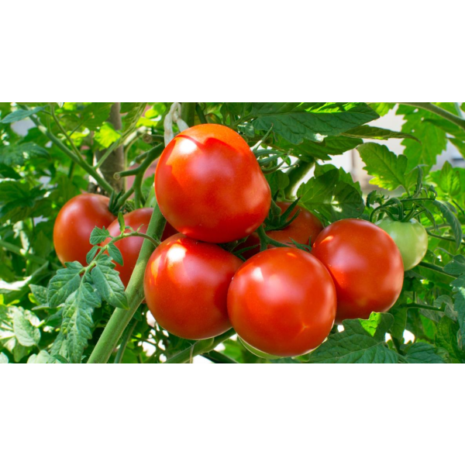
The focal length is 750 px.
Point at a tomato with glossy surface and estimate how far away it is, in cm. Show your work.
Position in the image: (211, 184)
Edges: (177, 136), (246, 234)
Apparent span = sqrt((246 - 177)**2 + (234 - 136)**2) = 120 px
Real span ~ 7.9 cm
Depth = focal length * real span / apparent span = 750 * 7.9 / 120 = 49.4 cm
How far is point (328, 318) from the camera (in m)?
0.482
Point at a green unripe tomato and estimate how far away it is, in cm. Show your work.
Position in the image: (407, 239)
Edges: (389, 218), (421, 260)
Apparent span = sqrt((421 - 389)**2 + (260 - 218)**2) = 53 px
Real span ~ 4.1 cm
Depth = focal length * real span / apparent span = 750 * 4.1 / 53 = 58.0 cm
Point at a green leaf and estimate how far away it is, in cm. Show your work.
Position in the image: (309, 119)
Edges: (253, 121), (377, 116)
Apparent span = sqrt((377 - 253)**2 + (121 - 116)**2) = 124 px
Real span ~ 9.2 cm
Depth = focal length * real span / apparent span = 750 * 9.2 / 124 = 55.6 cm
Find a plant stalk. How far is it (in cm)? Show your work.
Position in the image: (131, 294)
Edges: (100, 363), (162, 215)
Apparent span = sqrt((162 - 100)**2 + (363 - 215)**2) = 160 px
Real span ~ 11.2 cm
Depth = focal length * real span / apparent span = 750 * 11.2 / 160 = 52.5 cm
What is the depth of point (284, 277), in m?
0.477
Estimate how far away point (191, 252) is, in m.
0.507
